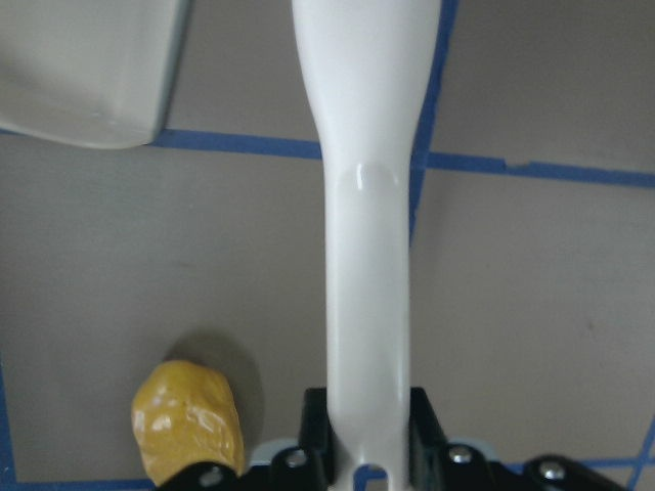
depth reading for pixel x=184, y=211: 10 inches
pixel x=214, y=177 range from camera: 10 inches
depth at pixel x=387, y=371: 5 inches
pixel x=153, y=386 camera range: 11 inches
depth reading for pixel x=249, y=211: 11 inches
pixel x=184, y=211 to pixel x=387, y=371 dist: 7 inches
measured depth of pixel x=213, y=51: 10 inches
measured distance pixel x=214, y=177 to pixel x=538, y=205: 8 inches
